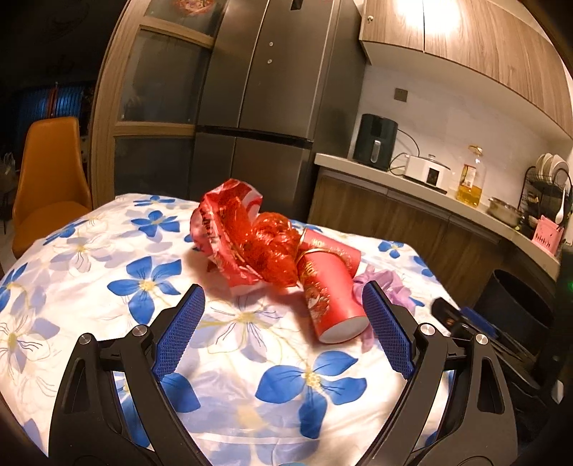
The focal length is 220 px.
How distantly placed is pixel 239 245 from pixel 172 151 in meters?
1.126

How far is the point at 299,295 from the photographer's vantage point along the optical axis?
257 mm

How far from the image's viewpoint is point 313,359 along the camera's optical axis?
17.4 cm

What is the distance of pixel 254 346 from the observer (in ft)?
0.581

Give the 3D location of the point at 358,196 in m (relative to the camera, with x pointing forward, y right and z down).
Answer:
(0.881, 0.313, -0.134)

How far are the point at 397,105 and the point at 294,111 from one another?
831 millimetres

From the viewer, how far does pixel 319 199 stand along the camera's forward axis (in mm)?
972

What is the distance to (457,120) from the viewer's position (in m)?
0.923

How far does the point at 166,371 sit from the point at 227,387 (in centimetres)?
9.7

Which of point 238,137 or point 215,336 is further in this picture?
point 238,137

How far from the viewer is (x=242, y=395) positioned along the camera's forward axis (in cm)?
12.8

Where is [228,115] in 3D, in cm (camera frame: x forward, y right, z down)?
(94.7, -27.4, -55.5)

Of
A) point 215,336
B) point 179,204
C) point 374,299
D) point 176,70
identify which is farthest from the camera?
point 176,70

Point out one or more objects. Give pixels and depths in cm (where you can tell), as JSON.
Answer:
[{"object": "grey fridge", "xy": [258, 107], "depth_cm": 85.6}, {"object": "crumpled red wrapper", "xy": [229, 229], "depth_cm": 26.1}, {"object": "orange chair", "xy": [50, 179]}, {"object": "flowered tablecloth", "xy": [90, 272]}]

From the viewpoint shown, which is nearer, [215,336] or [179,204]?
[215,336]

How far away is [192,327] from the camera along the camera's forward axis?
94mm

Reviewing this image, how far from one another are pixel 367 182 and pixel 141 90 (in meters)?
1.196

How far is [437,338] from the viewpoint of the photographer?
6.1 cm
